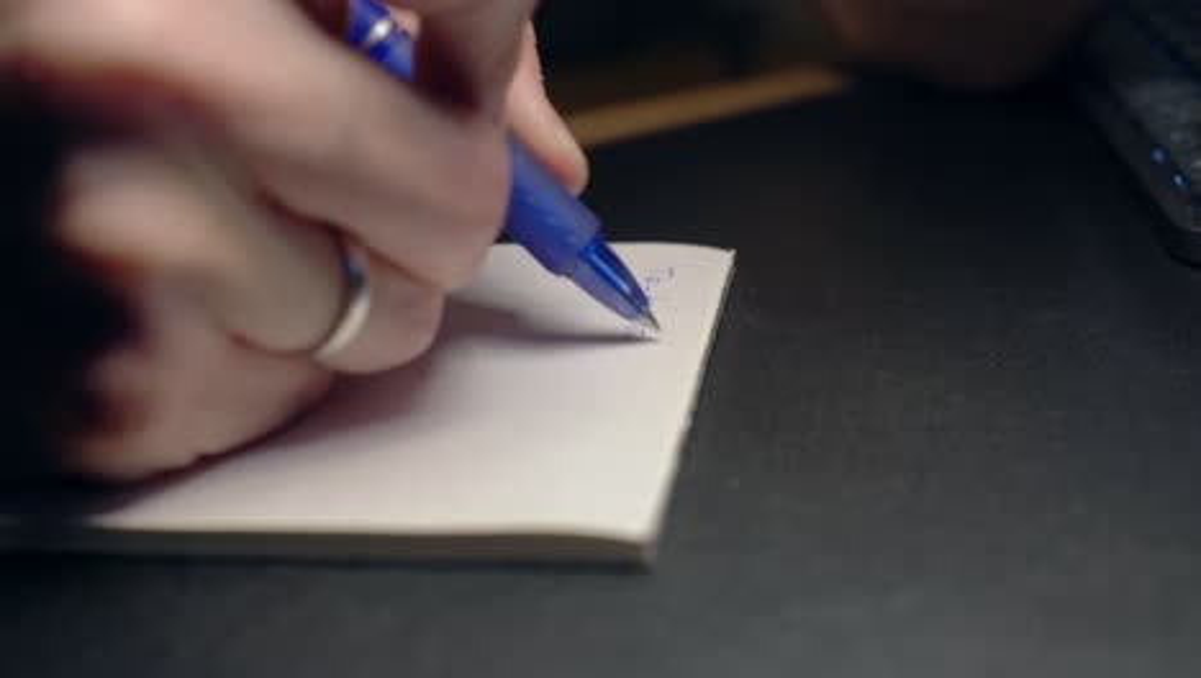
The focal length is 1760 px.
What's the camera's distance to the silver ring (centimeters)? 27
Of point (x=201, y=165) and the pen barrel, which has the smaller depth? point (x=201, y=165)
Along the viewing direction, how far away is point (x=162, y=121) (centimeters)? 25
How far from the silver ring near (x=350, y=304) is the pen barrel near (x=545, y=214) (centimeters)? 4
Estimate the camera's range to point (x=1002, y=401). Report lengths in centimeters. 28
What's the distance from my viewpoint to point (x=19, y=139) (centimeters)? 25
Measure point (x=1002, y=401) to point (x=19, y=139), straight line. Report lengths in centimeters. 15
